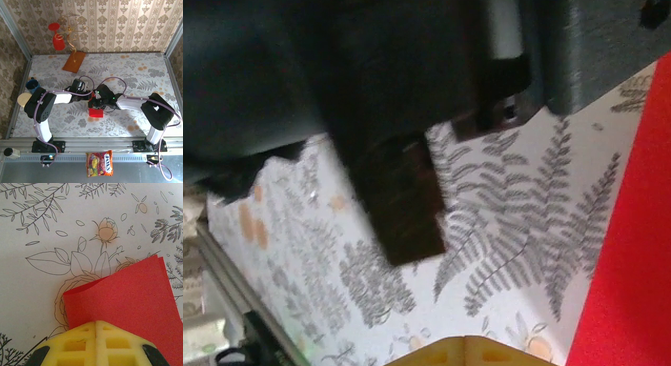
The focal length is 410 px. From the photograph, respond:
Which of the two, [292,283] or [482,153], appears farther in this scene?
[292,283]

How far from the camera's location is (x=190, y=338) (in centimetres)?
47.5

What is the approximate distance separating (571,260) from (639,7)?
0.285 feet

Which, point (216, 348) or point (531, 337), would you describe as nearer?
point (531, 337)

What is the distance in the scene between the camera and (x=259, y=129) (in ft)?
0.229

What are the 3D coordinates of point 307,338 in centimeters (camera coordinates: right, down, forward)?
(-9.3, 12.2, 32.3)

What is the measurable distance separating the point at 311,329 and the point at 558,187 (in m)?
0.250

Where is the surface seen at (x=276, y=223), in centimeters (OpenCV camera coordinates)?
(-12.1, 3.3, 34.2)

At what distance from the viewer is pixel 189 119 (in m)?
0.066

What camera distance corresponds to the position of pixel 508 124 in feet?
0.272

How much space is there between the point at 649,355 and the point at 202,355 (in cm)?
51.3

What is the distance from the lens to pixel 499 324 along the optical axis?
161mm

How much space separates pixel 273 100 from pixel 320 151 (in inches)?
8.00

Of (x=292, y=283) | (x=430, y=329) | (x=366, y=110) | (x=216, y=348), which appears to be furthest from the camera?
(x=216, y=348)

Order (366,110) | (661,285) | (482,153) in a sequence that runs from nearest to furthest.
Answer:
(366,110)
(661,285)
(482,153)

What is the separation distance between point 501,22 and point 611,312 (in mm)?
96

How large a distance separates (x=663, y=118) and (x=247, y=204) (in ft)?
1.214

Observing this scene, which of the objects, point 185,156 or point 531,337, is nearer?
point 185,156

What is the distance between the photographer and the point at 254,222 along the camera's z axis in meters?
0.387

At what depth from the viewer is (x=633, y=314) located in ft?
0.383

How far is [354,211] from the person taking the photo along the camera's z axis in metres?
0.241

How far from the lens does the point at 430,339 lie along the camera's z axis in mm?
199

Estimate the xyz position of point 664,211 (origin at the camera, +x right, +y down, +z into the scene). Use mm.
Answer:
(65, 8, 107)
